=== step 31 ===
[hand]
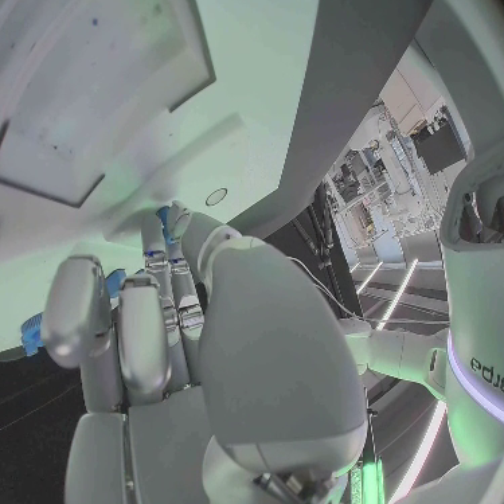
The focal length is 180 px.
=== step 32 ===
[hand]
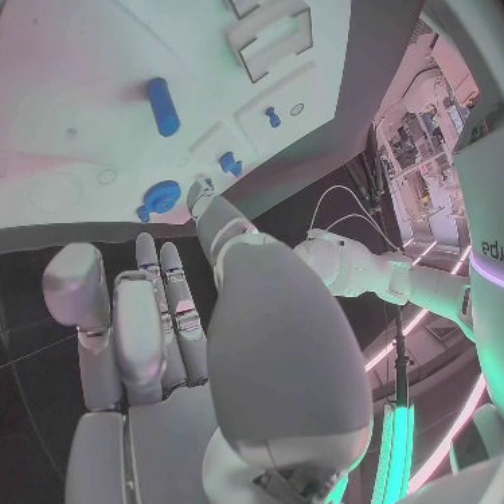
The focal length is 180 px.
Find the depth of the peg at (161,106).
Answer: ~4.1 in
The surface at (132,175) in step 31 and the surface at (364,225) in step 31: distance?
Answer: ~158.3 in
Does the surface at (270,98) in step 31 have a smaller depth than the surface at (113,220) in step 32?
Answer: yes
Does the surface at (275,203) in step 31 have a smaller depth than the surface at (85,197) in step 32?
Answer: no
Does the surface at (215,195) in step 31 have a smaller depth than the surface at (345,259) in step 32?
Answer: yes
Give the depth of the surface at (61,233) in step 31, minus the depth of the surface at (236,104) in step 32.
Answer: -4.7 in
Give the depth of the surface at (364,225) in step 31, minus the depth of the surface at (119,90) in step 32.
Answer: 126.9 in
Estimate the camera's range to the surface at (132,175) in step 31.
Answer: ~3.2 in
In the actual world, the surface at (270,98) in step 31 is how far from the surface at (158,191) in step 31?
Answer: ~3.4 in
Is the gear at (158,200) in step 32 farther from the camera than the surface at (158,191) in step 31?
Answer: yes
